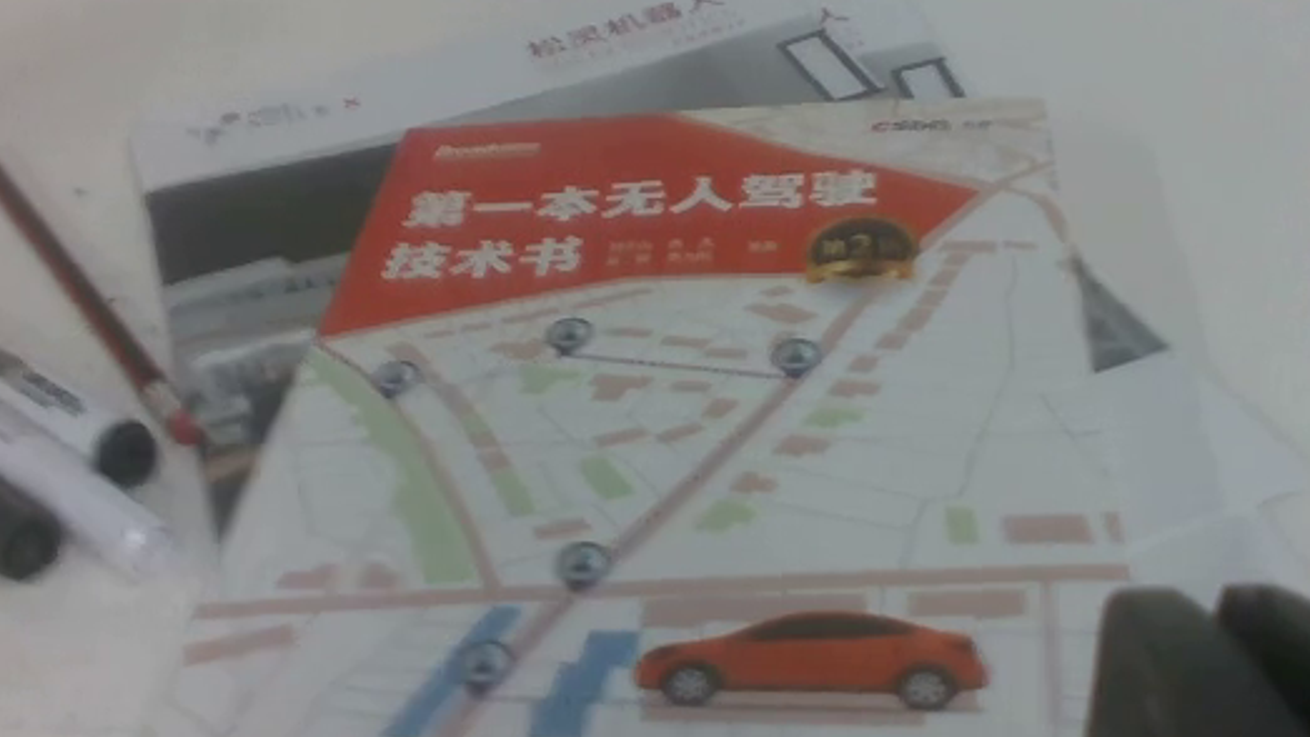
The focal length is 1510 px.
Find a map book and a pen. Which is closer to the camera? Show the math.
Map book: at (639, 640), depth ≈ 28.2 cm
Pen: at (139, 367), depth ≈ 40.0 cm
Depths: 28.2 < 40.0
Closer: map book
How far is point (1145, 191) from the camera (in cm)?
39.4
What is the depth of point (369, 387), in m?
0.351
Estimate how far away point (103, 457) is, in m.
0.362
